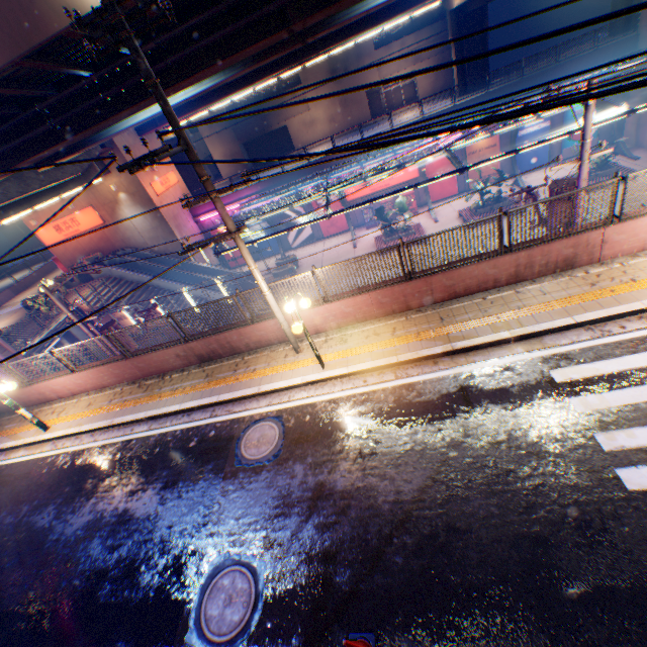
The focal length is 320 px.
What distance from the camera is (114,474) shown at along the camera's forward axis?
30.2 feet

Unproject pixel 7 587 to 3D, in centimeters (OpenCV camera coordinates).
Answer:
(-738, 617, 755)

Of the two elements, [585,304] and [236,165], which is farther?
[236,165]

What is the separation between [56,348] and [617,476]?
15.8 m

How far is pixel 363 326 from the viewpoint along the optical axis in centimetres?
1009

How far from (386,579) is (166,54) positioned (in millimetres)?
15705

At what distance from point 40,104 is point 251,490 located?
15.1 metres

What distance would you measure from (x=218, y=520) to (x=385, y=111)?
1975 inches

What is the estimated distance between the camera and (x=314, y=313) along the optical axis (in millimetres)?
10078

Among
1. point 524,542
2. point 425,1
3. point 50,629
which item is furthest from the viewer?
point 425,1

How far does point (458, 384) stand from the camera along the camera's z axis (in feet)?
24.8

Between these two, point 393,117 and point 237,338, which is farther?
point 393,117

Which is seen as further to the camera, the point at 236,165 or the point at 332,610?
the point at 236,165

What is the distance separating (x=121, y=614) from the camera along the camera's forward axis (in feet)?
20.4

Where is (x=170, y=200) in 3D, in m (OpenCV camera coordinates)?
(-13.82, -11.08, 29.19)

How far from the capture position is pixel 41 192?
1989 cm

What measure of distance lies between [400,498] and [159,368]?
31.6 ft

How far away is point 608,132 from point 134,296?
4028 cm

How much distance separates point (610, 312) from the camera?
7.37 meters

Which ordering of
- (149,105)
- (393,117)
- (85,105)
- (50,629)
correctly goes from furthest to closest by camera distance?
(393,117) → (149,105) → (85,105) → (50,629)

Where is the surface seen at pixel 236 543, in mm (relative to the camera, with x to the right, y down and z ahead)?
(-1759, 4423, 6508)

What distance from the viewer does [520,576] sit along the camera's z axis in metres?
4.71

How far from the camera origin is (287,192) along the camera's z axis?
77.6 feet
